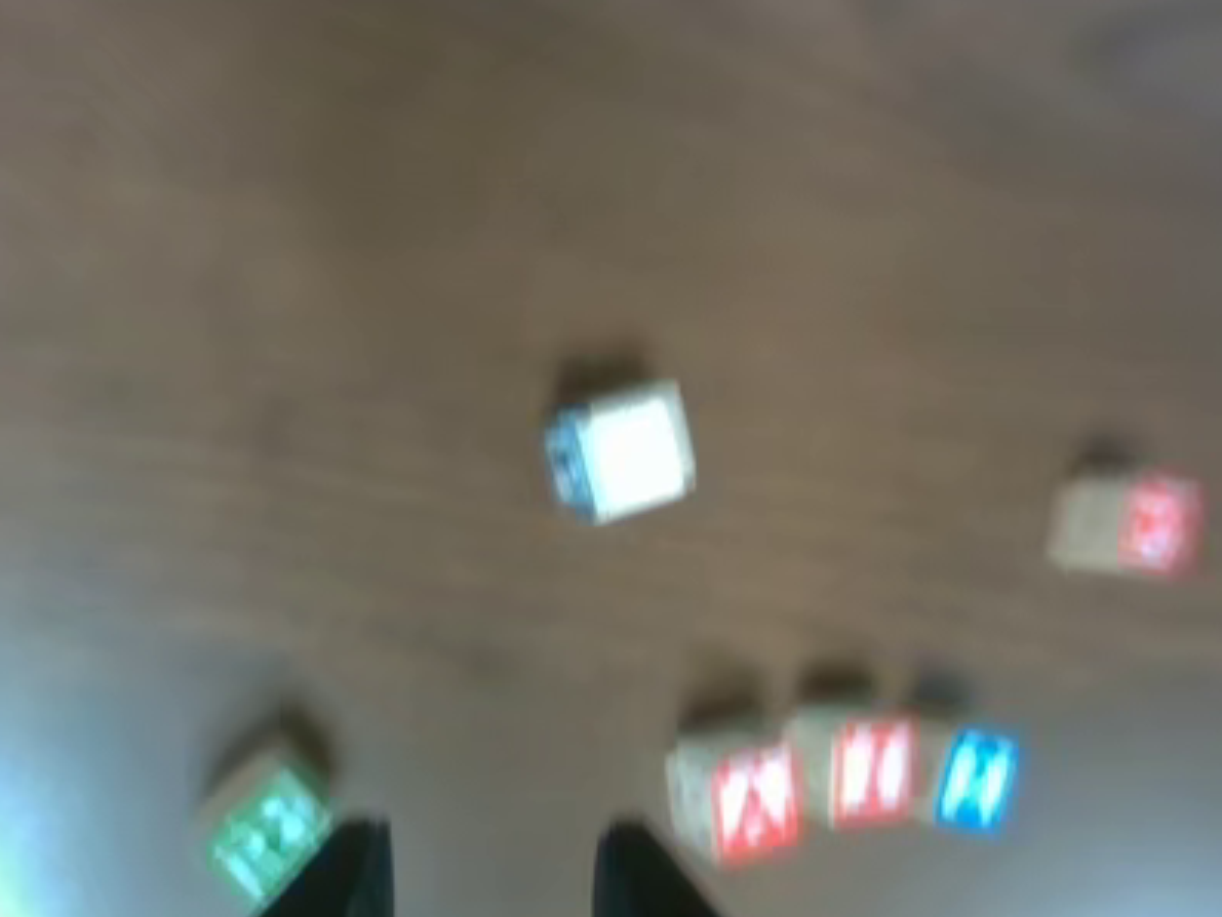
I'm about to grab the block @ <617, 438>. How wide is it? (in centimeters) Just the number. 4.4
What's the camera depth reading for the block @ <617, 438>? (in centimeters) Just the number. 29.4
